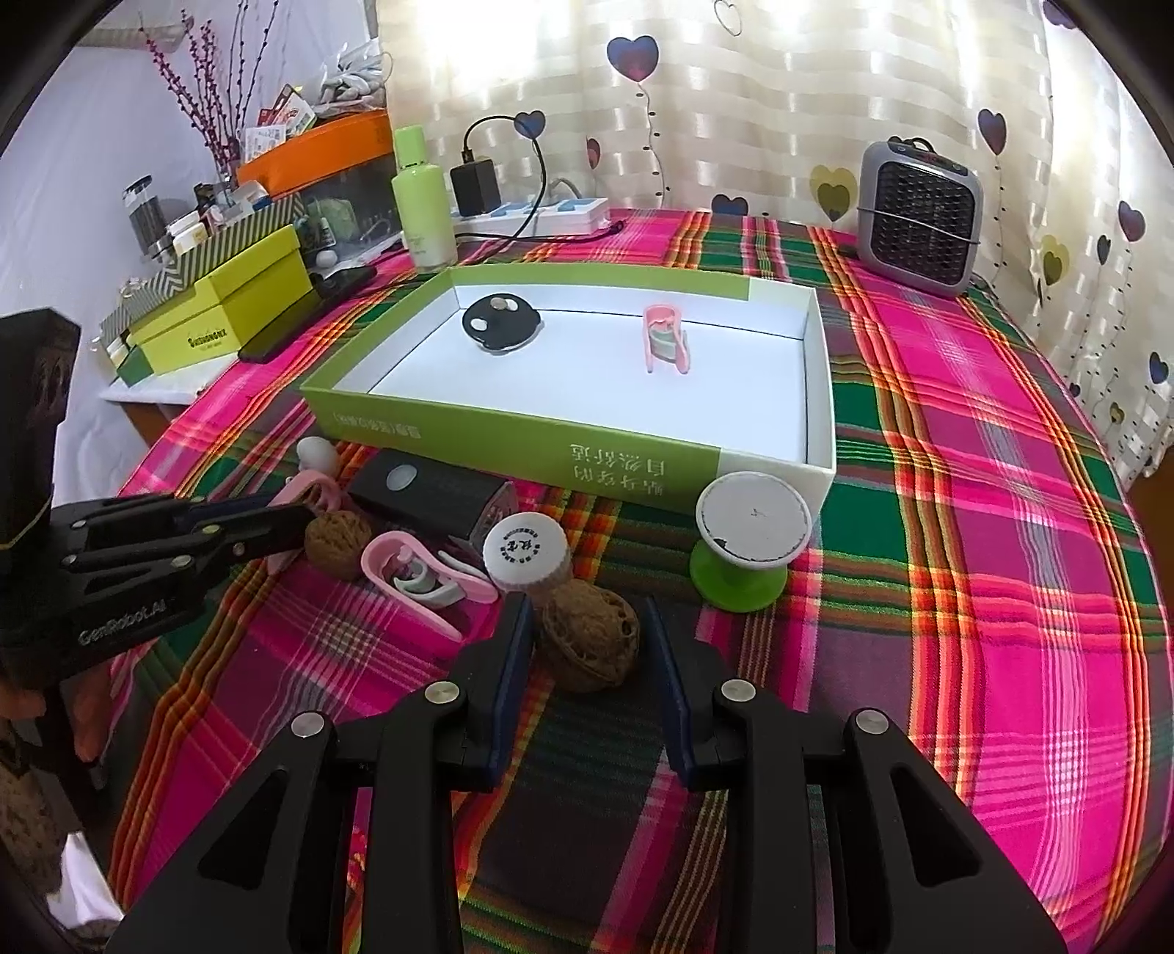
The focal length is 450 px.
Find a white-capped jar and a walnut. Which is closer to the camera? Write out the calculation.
White-capped jar: pixel (525, 550), depth ~ 13.8 cm
Walnut: pixel (588, 654), depth ~ 10.7 cm
Compare the depths: 10.7 < 13.8
Closer to the camera: walnut
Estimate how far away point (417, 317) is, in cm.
26.6
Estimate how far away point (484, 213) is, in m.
0.45
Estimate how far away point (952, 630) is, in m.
0.11
